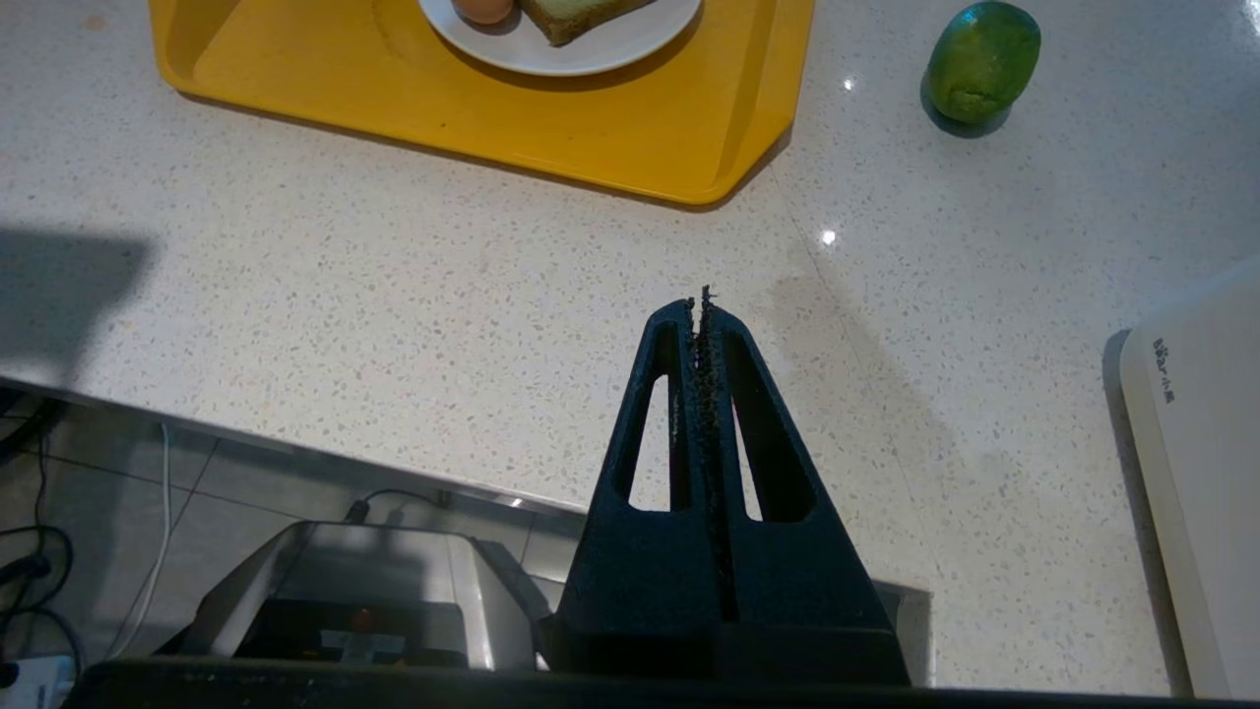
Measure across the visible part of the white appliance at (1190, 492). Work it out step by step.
Physical size ~ 17.6 cm
Endpoints: (1190, 295), (1190, 671)
Size in the image = 671 - 295 = 376 px
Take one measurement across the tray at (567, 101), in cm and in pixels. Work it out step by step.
Physical size ~ 36.0 cm
Endpoints: (221, 101), (795, 101)
Size in the image = 795 - 221 = 574 px
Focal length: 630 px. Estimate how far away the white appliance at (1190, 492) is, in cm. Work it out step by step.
Distance = focal length * physical size / size in the image = 630 * 17.6 / 376 = 29.5 cm
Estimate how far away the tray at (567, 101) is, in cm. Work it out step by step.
Distance = focal length * physical size / size in the image = 630 * 36.0 / 574 = 39.5 cm
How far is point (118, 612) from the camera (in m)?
1.03
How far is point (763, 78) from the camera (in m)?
0.39
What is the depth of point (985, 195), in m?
0.40
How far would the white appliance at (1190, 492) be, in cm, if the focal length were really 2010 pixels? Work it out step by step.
Distance = focal length * physical size / size in the image = 2010 * 17.6 / 376 = 94.1 cm
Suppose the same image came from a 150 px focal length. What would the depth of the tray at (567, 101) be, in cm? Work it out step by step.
Distance = focal length * physical size / size in the image = 150 * 36.0 / 574 = 9.4 cm
